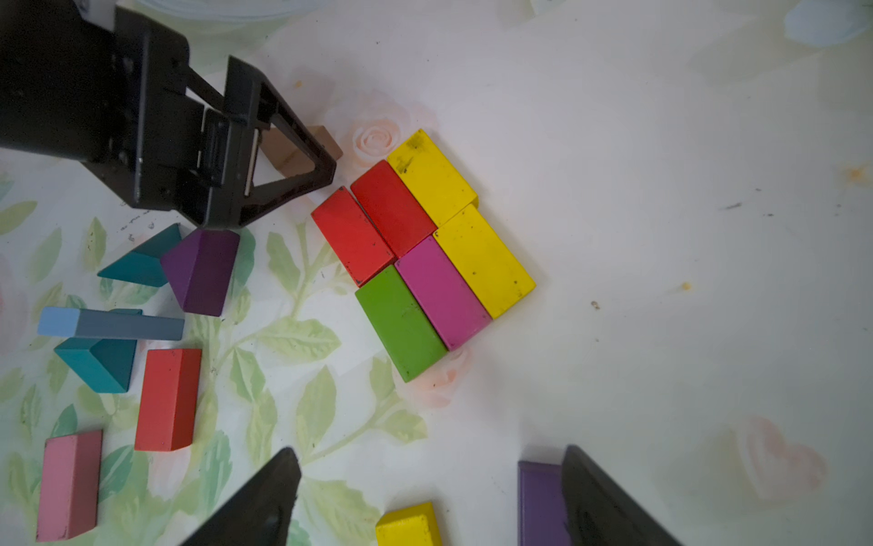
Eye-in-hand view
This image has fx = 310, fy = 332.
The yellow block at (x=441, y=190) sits 19.0 centimetres from the camera.
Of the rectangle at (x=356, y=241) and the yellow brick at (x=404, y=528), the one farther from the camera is the rectangle.
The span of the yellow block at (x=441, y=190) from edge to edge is 3.0 centimetres.
